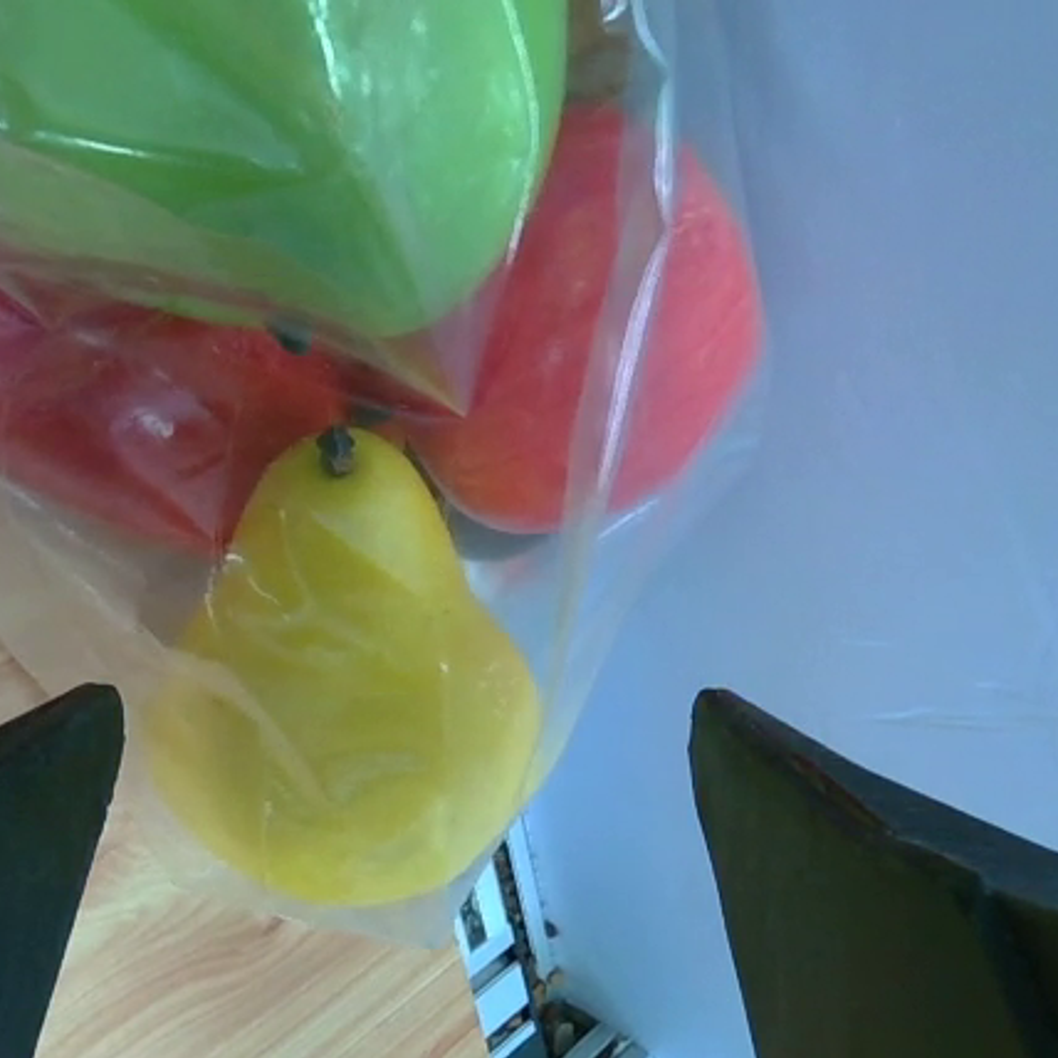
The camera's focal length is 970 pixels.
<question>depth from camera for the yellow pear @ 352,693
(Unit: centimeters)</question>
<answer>15.4</answer>
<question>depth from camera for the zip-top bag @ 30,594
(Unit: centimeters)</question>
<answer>20.8</answer>
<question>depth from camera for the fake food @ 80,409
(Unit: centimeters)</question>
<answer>15.3</answer>
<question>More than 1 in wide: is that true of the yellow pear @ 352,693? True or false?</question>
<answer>true</answer>
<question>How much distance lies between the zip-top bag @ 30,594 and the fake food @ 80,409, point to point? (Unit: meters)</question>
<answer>0.070</answer>
